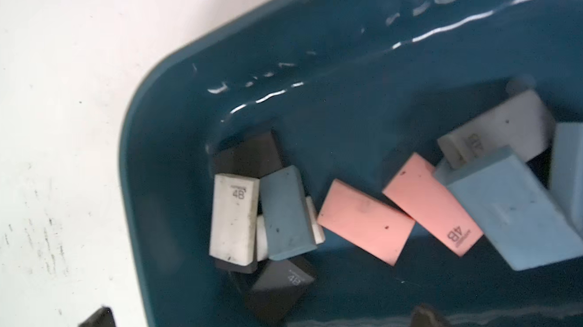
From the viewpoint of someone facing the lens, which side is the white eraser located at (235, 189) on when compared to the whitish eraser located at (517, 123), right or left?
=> right
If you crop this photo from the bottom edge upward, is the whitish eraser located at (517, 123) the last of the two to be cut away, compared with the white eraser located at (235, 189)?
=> yes
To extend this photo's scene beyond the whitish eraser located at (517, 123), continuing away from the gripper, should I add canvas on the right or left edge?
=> right
